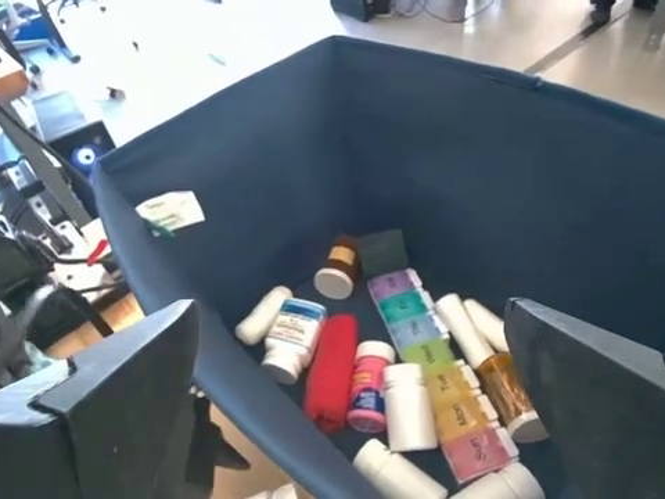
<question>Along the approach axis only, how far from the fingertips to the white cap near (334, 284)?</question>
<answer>Depth-wise, along the approach, the white cap near (334, 284) lies in front of the fingers by 36.9 cm.</answer>
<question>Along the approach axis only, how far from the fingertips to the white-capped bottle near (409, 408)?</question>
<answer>Depth-wise, along the approach, the white-capped bottle near (409, 408) lies in front of the fingers by 21.2 cm.</answer>
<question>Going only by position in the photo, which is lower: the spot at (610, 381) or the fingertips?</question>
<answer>The spot at (610, 381) is lower in the photo.</answer>
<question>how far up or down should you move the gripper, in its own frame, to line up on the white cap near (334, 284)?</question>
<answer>The TCP, moving up or down in the gripper frame to center on the white cap near (334, 284), needs to go 16.5 cm down.</answer>
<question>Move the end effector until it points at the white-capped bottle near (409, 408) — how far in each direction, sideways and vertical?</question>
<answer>To center the white-capped bottle near (409, 408) on the tool axis, the gripper moves 6.2 cm to the right and 20.4 cm down.</answer>
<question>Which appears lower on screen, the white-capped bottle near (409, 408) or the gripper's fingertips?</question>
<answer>In the image, the white-capped bottle near (409, 408) appears lower than the gripper's fingertips.</answer>
